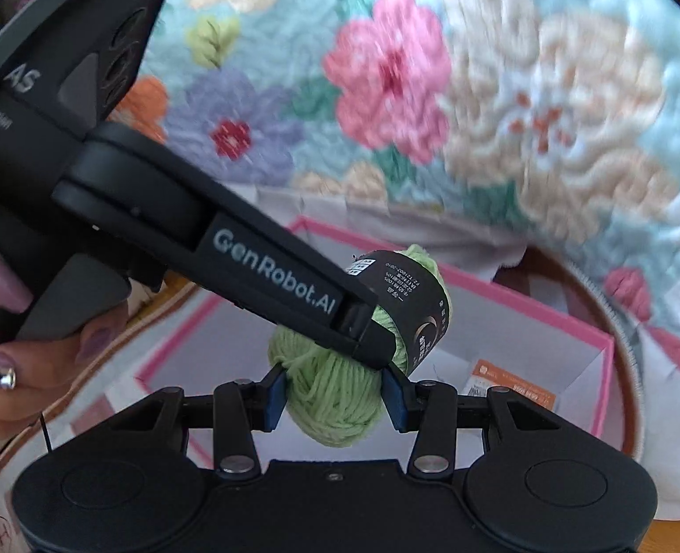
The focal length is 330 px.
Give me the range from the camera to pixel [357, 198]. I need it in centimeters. 29.9 centimeters
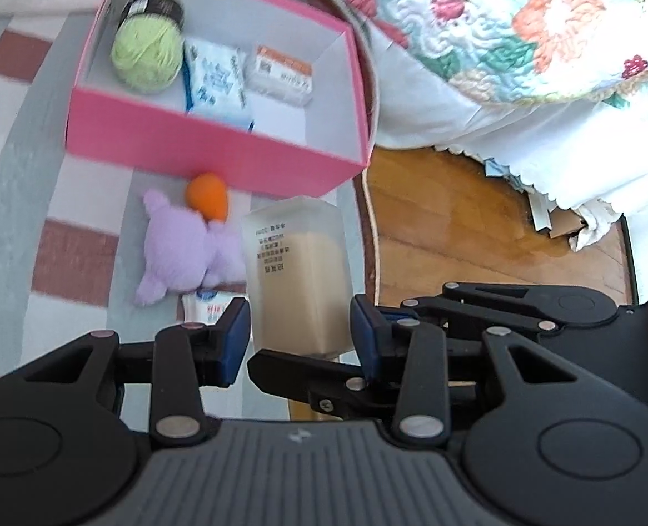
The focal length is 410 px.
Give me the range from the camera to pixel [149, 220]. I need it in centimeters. 35.1 centimeters
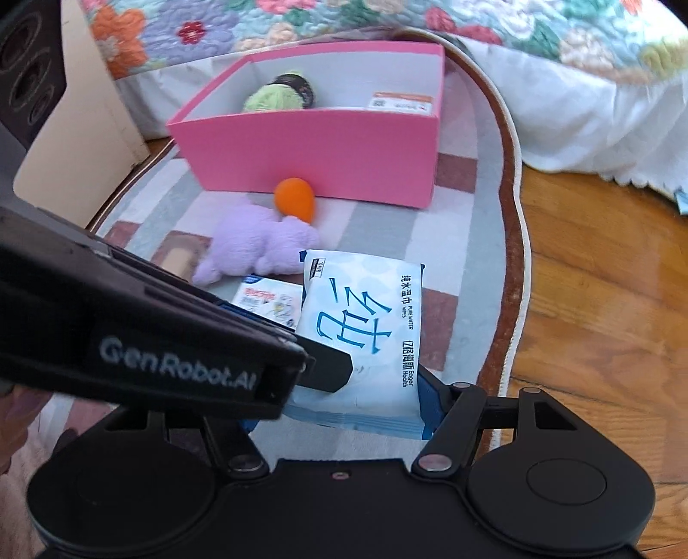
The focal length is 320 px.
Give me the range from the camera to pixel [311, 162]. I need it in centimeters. 27.4 centimeters
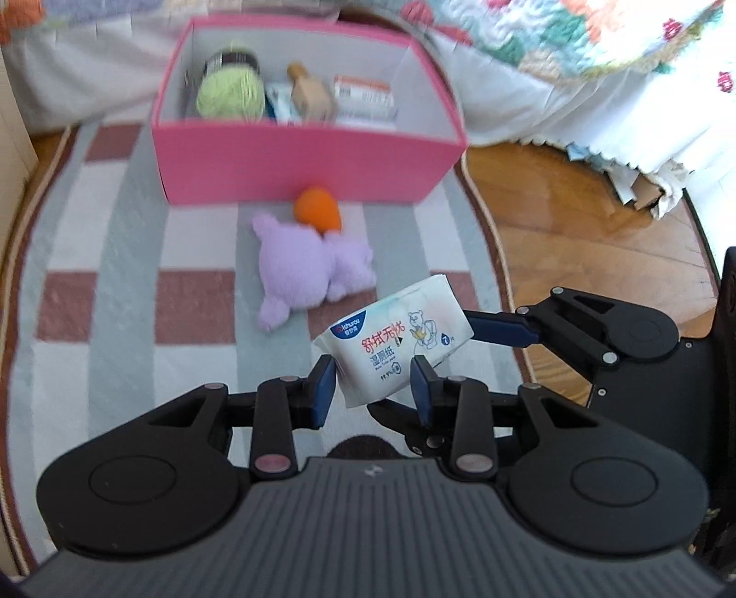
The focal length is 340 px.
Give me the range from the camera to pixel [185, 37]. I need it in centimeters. 24.2 centimeters
